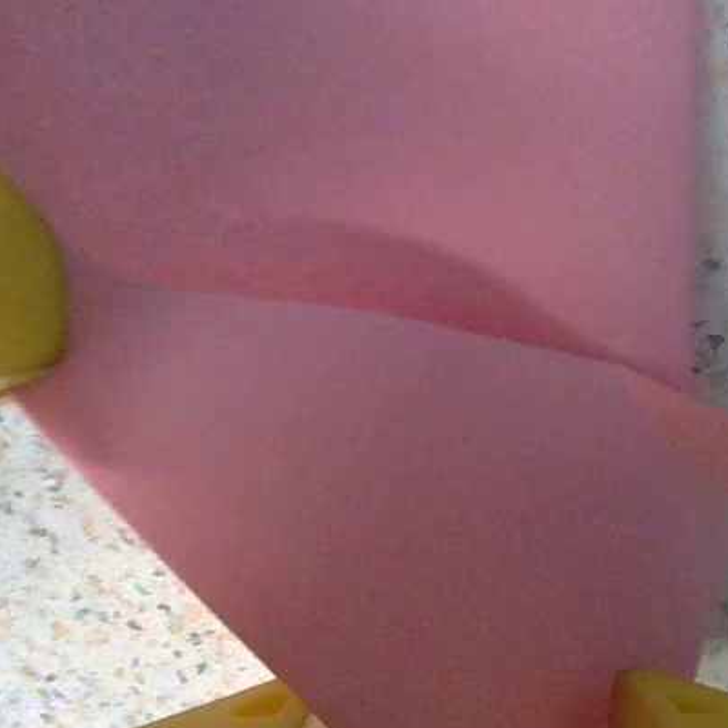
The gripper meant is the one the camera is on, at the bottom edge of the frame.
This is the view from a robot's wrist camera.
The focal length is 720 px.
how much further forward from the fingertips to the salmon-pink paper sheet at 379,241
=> 1.1in
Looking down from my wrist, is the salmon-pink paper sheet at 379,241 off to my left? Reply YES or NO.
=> YES
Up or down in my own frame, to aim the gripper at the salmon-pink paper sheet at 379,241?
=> up
